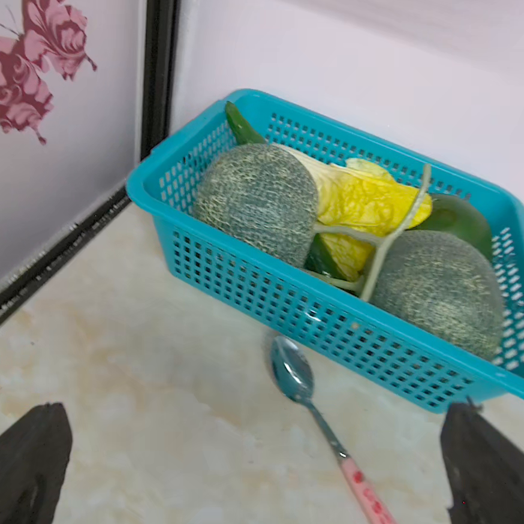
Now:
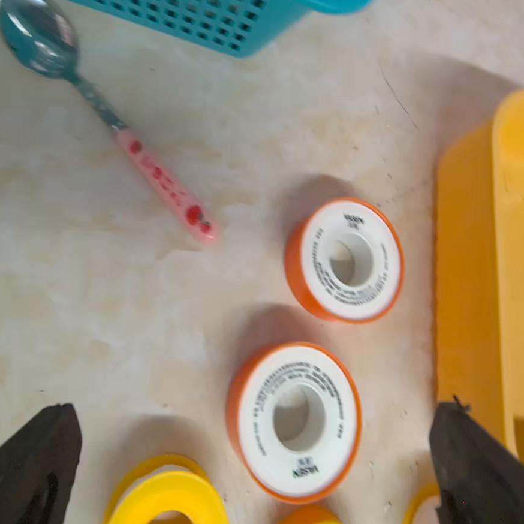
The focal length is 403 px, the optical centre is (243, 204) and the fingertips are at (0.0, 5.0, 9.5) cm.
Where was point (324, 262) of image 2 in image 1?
out of view
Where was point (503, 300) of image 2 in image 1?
out of view
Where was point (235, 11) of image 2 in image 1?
[445, 382]
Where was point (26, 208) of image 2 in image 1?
[271, 512]
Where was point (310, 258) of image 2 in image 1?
out of view
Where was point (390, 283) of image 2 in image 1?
out of view
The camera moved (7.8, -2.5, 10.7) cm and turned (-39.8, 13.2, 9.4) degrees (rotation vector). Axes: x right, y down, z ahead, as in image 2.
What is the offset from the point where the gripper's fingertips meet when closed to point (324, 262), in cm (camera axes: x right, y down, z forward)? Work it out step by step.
Match in image 1: out of view, so can't triangulate
Depth by eye: about 23.5 cm
Right of the camera: about 4.7 cm
Down from the camera: about 3.2 cm
Offset = (right, down, depth) - fingertips = (4.7, 3.2, 23.5) - (0.0, 5.0, 9.5) = (4.7, -1.8, 14.0) cm
Between the fingers? no
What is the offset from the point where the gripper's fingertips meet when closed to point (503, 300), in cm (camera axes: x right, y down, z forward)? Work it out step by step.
Match in image 1: out of view, so can't triangulate
Depth by eye: about 21.2 cm
Right of the camera: about 13.7 cm
Down from the camera: about 4.8 cm
Offset = (right, down, depth) - fingertips = (13.7, 4.8, 21.2) - (0.0, 5.0, 9.5) = (13.7, -0.2, 11.7) cm
Between the fingers? no
